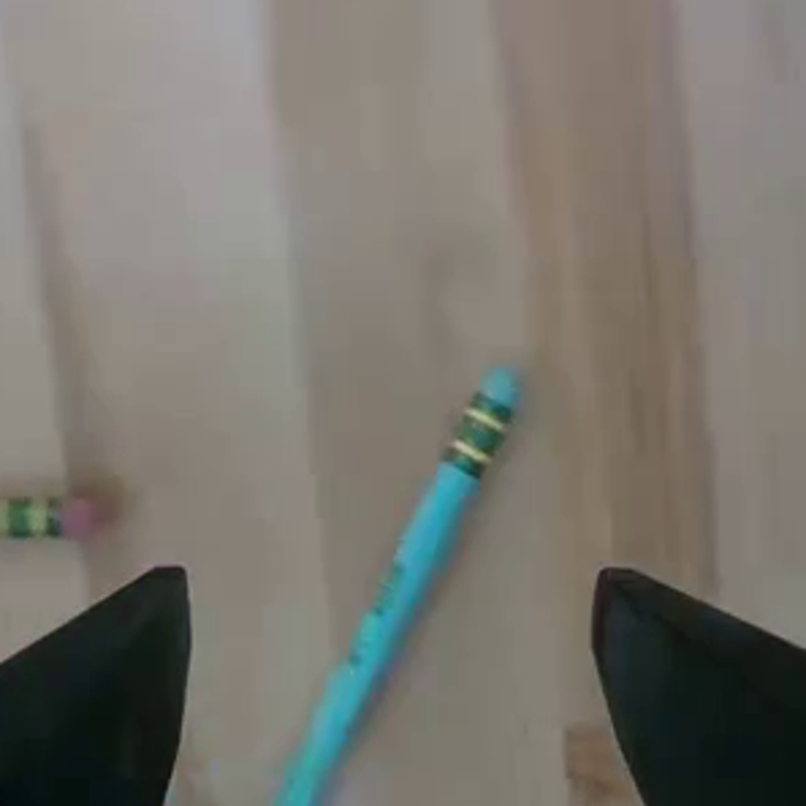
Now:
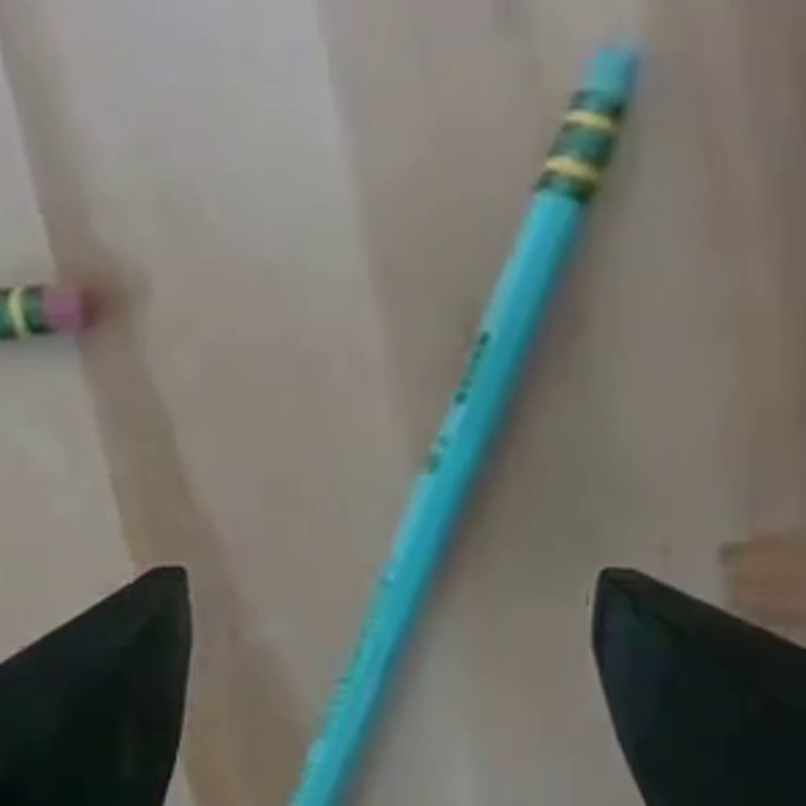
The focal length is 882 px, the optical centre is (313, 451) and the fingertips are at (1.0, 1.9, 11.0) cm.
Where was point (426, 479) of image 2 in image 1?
[347, 670]
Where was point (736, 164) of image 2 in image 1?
[587, 461]
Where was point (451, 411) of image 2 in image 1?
[369, 621]
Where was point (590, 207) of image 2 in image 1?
[480, 482]
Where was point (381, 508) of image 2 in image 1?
[307, 693]
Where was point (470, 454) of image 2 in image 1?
[382, 655]
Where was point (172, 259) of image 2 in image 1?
[163, 487]
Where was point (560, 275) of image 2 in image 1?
[457, 527]
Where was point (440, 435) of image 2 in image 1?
[360, 639]
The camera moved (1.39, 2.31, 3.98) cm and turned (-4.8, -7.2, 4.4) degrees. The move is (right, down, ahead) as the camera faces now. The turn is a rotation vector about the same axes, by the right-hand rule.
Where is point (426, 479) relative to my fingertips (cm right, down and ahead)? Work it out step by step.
In image 1: (347, 670)
Lens distortion: small
Without the rotation = (347, 670) rotated by (4.8, 7.2, -4.4) degrees = (471, 588)
Shift in y = 588 - 479 = 109 px
Pixels from centre = 588 - 451 = 137 px
Depth = (focal length * move down - pixels from centre * move ahead) / shift = (882 * 2.31 - 137 * 3.98) / 109 = (2037.42 - 545.26) / 109 = 1492.16 / 109 = 13.7 cm
Right of the camera = (x - centre x) * depth / focal length = (426 - 313) * 13.7 / 882 = 1.8 cm
Down from the camera = (y - centre y) * depth / focal length = (479 - 451) * 13.7 / 882 = 0.4 cm
From the fingertips = (right, down, depth) - fingertips = (1.8, 0.4, 13.7) - (1.0, 1.9, 11.0) = (0.8, -1.5, 2.7) cm
Between the fingers? no
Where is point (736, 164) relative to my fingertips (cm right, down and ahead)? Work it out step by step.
In image 1: (587, 461)
Lens distortion: small
Without the rotation = (587, 461) rotated by (4.8, 7.2, -4.4) degrees = (712, 359)
Shift in y = 359 - 164 = 195 px
Pixels from centre = 359 - 451 = -92 px
Depth = (focal length * move down - pixels from centre * move ahead) / shift = (882 * 2.31 - (-92) * 3.98) / 195 = (2037.42 - (-366.16)) / 195 = 2403.58 / 195 = 12.3 cm
Right of the camera = (x - centre x) * depth / focal length = (736 - 313) * 12.3 / 882 = 5.9 cm
Down from the camera = (y - centre y) * depth / focal length = (164 - 451) * 12.3 / 882 = -4.0 cm
From the fingertips = (right, down, depth) - fingertips = (5.9, -4.0, 12.3) - (1.0, 1.9, 11.0) = (4.9, -5.9, 1.3) cm
Between the fingers? no
